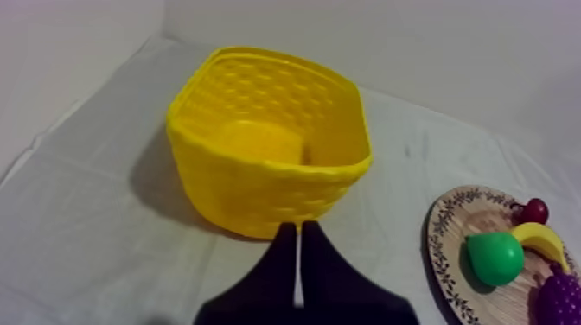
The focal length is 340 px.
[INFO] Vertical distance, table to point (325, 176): 4.3 inches
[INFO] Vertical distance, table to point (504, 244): 2.4 inches
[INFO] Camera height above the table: 11.0 inches
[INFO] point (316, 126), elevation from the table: 1.2 inches
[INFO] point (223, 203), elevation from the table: 2.0 inches
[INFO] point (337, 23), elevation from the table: 4.5 inches
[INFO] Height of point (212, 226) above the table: 0.0 inches
